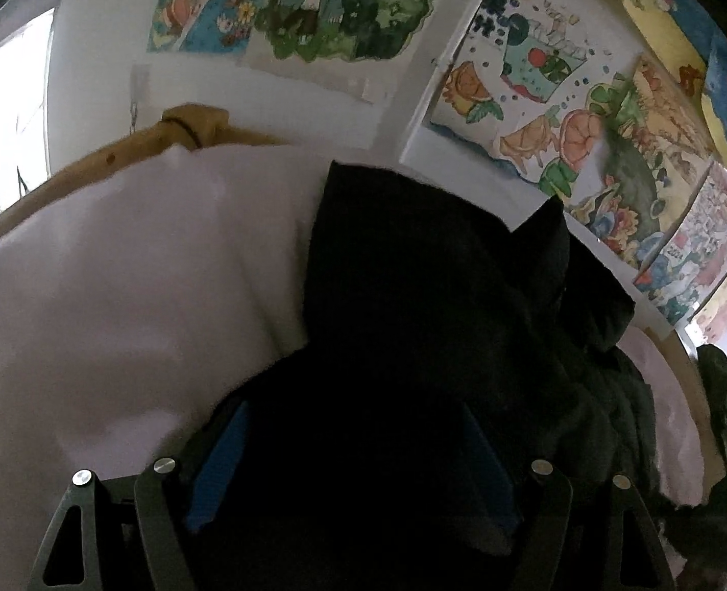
**Question:** Locate a white sheet with one point.
**Answer:** 93,305

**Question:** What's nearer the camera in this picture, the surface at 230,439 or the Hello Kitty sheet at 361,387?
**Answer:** can't see any Hello Kitty sheet

**Question:** Tell me the distance between the camera and the surface at 106,168. (in cm) Just the number.
**Answer:** 26.5

